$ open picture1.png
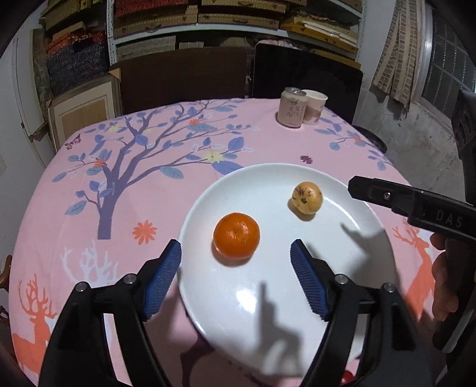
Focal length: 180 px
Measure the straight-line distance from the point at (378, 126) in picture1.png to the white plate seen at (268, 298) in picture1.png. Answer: The segment joining the point at (378, 126) in picture1.png and the white plate seen at (268, 298) in picture1.png has a length of 1.716 metres.
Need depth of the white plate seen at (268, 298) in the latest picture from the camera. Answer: The camera's distance to the white plate seen at (268, 298) in the latest picture comes out to 0.161 metres.
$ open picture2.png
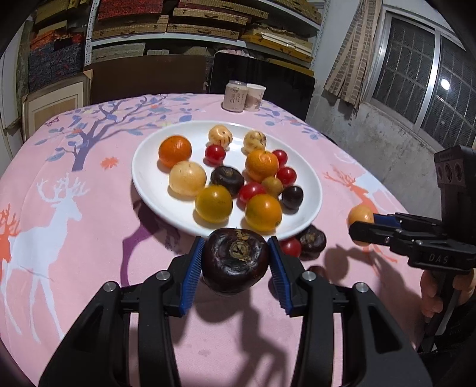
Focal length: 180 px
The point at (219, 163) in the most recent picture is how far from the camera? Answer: The camera's distance to the point at (219, 163) in the most recent picture comes out to 0.264 metres.
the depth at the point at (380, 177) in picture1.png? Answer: The camera's distance to the point at (380, 177) in picture1.png comes out to 0.305 metres.
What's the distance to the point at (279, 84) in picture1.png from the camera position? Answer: The point at (279, 84) in picture1.png appears at a camera distance of 1.055 metres.
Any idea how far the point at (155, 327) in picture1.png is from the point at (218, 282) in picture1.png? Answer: The point at (155, 327) in picture1.png and the point at (218, 282) in picture1.png sit about 0.084 metres from each other.
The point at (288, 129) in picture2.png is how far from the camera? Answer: From where the picture was taken, the point at (288, 129) in picture2.png is about 0.478 metres away.
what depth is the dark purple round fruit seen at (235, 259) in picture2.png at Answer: In camera coordinates, the dark purple round fruit seen at (235, 259) in picture2.png has a depth of 0.102 metres.
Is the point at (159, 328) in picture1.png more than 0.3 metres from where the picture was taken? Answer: No
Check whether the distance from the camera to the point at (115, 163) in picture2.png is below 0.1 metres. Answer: No
